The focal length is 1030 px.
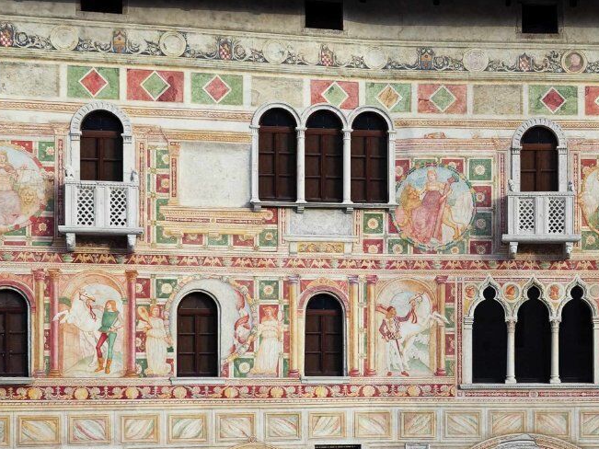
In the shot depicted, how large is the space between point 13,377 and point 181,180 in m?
4.68

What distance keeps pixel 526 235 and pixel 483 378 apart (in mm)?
2973

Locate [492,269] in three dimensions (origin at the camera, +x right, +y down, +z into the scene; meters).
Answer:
(3.72, 0.86, 19.55)

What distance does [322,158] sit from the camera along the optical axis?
19819 millimetres

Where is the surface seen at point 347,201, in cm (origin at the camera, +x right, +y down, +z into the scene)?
(91, -44, 1947)

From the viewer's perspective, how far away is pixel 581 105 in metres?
19.6

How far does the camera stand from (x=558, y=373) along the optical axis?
19.4 metres

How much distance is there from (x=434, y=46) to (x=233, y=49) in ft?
12.7

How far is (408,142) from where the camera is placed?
19.7m

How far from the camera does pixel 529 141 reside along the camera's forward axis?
64.8ft

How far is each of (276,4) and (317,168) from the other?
10.6 feet

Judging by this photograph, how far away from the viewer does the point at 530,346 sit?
64.8ft

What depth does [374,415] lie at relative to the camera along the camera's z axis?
1952 centimetres

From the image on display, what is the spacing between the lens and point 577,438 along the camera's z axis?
19.4 meters

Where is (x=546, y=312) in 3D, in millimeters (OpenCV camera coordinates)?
(4813, 1716, 19690)

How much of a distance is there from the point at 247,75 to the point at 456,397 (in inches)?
289

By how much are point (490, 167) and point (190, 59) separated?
239 inches

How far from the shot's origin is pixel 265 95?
19686 millimetres
